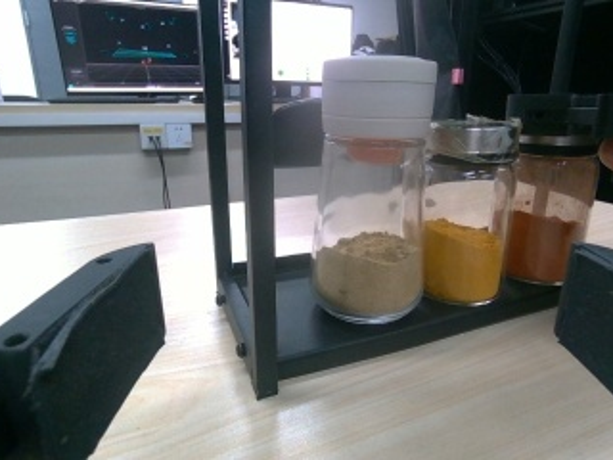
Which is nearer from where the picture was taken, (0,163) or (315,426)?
(315,426)

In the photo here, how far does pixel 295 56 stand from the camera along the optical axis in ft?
6.341

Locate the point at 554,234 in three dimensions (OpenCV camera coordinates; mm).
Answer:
(179, 3, 294)

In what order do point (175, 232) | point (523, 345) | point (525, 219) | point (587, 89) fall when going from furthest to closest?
point (587, 89)
point (175, 232)
point (525, 219)
point (523, 345)

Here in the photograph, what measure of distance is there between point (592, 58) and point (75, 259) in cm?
157.8

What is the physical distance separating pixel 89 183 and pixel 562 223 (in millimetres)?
1528

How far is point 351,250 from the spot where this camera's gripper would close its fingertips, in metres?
0.115

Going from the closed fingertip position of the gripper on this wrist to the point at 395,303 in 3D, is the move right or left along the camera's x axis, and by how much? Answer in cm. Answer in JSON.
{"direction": "right", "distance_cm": 3.8}

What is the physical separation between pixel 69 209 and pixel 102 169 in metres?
0.180

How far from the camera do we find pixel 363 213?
0.735ft

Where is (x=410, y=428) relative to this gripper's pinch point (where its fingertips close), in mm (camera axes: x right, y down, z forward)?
(33, 79, 67)

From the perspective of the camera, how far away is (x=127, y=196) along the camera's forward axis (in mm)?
1547

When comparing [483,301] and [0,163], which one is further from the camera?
[0,163]

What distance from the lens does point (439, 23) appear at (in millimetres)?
1514

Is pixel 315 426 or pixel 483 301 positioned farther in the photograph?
pixel 483 301

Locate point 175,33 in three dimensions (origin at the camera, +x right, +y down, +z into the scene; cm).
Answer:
(-55.9, -83.8, 178.6)

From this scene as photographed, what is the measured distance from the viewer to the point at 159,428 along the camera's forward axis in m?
0.180

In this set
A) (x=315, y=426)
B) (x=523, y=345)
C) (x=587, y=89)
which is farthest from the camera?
(x=587, y=89)

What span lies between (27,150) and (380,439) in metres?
1.566

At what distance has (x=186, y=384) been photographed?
20.9cm

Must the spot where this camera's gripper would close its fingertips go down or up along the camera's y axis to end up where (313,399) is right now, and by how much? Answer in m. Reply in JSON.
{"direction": "down", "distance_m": 0.073}

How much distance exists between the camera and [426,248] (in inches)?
11.02

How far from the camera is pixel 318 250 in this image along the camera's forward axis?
0.809ft

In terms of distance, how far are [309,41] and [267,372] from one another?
77.76 inches

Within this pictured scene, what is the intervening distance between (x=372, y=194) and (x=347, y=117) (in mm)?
43

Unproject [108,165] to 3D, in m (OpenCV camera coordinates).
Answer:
(-0.702, -0.228, 1.489)

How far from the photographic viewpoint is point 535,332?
0.261 meters
